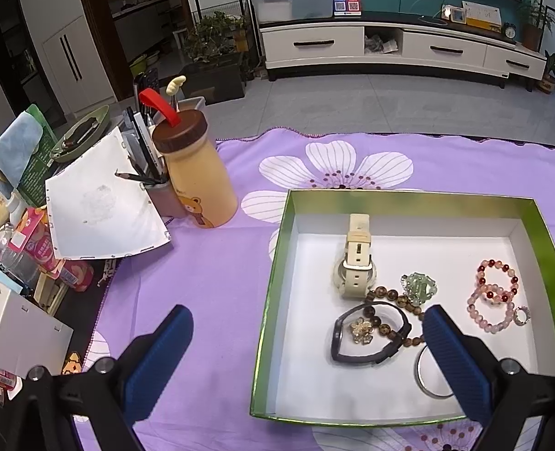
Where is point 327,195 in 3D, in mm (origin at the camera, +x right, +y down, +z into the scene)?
(49, -29, 269)

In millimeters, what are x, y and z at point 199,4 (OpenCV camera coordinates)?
(-582, -1495, 1428)

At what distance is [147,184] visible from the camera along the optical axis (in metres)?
0.326

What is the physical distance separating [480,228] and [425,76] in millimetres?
1732

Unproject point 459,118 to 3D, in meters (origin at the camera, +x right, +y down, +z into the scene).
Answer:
(0.944, -0.576, 1.179)

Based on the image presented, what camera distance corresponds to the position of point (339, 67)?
153.1 cm

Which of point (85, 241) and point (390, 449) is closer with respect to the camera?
point (390, 449)

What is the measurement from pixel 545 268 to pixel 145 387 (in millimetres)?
330

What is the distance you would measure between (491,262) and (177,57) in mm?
3351

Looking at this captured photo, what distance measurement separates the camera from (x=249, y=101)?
1507 millimetres

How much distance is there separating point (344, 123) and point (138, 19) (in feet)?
8.907

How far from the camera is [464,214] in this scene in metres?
0.251

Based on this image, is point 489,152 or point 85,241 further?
point 489,152

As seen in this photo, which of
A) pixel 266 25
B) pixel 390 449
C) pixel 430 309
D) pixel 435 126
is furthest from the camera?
pixel 266 25

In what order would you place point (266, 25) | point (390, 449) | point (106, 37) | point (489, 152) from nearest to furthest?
point (390, 449) → point (489, 152) → point (266, 25) → point (106, 37)

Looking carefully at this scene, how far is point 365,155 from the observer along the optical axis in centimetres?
39.9

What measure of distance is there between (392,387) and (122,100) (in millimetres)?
2763

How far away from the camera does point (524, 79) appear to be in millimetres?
1330

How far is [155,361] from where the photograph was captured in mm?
78

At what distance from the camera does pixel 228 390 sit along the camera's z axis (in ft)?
0.755

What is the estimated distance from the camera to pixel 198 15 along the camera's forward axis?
1.495 m

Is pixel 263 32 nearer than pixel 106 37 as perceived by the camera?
Yes

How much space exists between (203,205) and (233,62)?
1.424m
